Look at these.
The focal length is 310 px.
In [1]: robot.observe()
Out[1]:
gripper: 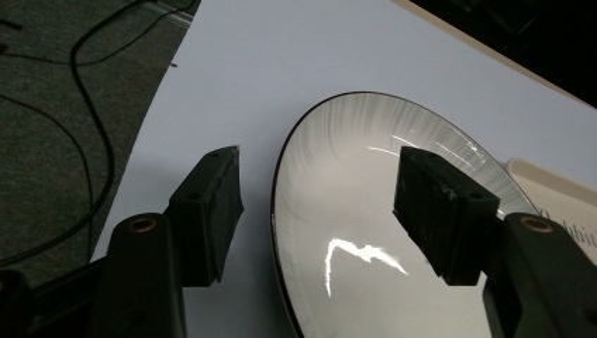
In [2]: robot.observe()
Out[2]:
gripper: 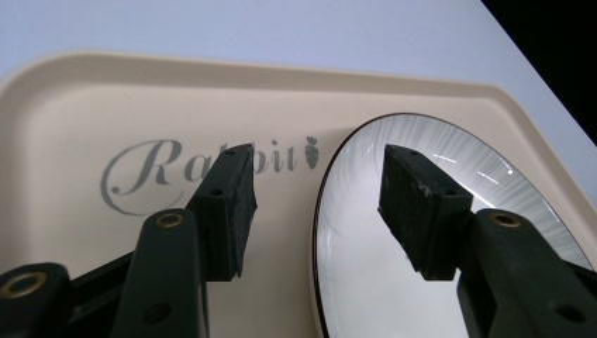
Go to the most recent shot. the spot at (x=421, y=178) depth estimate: 8.6 cm
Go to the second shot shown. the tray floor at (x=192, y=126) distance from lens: 13.9 cm
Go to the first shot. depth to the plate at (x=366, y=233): 15.8 cm
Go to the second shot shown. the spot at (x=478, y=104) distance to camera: 28.1 cm
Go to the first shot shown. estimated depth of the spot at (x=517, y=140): 30.7 cm
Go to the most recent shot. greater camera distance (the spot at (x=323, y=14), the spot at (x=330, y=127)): the spot at (x=323, y=14)
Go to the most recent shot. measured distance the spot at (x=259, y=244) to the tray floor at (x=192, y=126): 6.2 cm
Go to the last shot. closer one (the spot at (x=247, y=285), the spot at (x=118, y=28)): the spot at (x=247, y=285)
